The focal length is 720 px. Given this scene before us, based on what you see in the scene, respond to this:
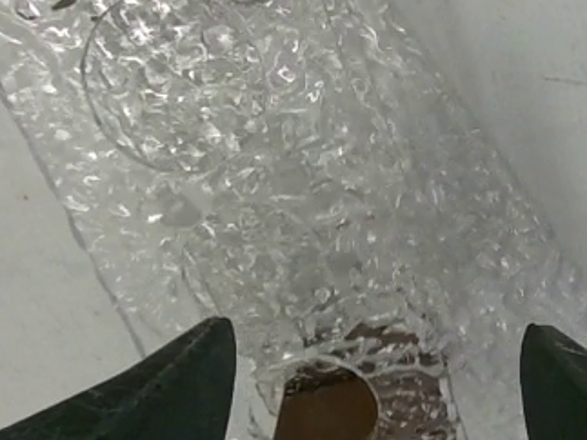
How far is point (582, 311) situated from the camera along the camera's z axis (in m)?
0.249

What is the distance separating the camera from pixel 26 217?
0.262 metres

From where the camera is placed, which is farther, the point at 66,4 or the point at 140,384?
the point at 66,4

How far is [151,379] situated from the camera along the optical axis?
0.111 metres

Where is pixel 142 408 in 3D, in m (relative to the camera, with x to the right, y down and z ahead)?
(-0.020, 0.026, 0.100)

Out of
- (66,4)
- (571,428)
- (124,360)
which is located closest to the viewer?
(571,428)

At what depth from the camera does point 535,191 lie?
23.4cm

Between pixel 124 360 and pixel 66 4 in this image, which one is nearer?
pixel 66 4

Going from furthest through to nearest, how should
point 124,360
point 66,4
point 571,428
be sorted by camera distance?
1. point 124,360
2. point 66,4
3. point 571,428

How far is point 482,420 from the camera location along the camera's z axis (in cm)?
27.3

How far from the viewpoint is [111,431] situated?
0.090 m

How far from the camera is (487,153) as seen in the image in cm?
22.9

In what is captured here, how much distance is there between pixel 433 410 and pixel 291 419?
0.130 ft

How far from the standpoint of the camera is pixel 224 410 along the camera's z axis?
5.76 inches

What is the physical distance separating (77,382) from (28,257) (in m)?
0.055

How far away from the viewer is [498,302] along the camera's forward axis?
25.1 centimetres

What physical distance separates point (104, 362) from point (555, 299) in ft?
0.564

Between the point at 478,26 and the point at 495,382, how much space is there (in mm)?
133

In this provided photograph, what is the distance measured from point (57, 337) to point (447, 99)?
170mm

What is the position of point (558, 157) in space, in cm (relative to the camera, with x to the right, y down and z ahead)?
(8.7, -2.1, 22.8)

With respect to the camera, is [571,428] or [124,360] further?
[124,360]

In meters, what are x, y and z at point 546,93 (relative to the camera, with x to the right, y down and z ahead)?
(0.080, -0.040, 0.220)

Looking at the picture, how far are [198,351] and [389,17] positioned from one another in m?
0.129
